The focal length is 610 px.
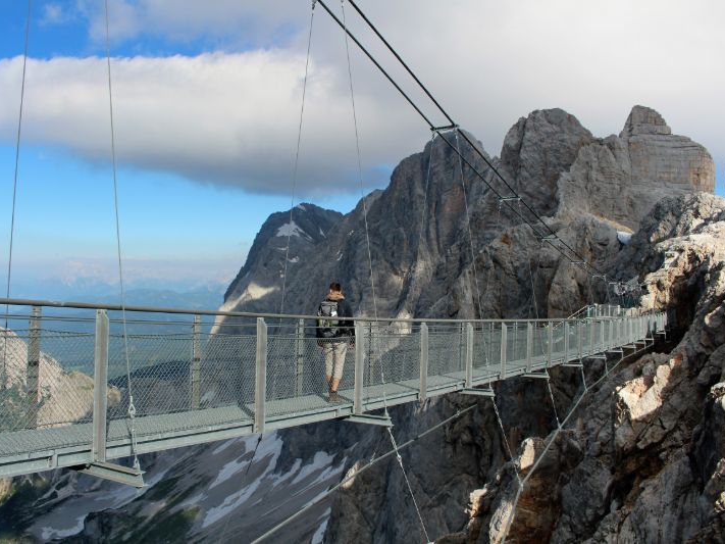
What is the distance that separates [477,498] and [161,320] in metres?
11.8

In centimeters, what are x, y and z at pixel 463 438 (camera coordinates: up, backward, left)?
(-860, -3165, -522)

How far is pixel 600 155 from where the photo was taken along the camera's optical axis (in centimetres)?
5282

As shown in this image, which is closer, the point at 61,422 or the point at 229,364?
the point at 61,422

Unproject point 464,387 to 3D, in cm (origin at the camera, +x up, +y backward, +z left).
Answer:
(-203, -1077, -180)

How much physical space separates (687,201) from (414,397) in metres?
29.9

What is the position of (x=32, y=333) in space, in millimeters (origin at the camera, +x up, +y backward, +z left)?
(-486, -4815, 2624)

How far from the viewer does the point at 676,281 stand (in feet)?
80.6

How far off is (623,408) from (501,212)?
137ft

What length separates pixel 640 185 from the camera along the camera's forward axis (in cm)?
5422

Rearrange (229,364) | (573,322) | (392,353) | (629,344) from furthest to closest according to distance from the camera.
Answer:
(629,344), (573,322), (392,353), (229,364)

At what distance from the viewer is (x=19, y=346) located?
4.74 m

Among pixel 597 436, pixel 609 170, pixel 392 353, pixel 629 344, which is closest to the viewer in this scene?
pixel 392 353

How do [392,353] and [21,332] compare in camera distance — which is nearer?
[21,332]

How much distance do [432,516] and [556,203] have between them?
1162 inches

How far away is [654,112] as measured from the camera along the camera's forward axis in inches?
2320

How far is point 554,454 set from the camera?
1432 centimetres

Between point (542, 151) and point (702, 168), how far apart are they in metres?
13.9

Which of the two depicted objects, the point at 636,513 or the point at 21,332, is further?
the point at 636,513

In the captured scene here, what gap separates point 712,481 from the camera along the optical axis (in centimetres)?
801

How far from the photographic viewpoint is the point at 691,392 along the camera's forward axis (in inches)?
495

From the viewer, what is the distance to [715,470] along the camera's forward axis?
8.23 m

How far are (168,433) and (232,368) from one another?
1.00 meters
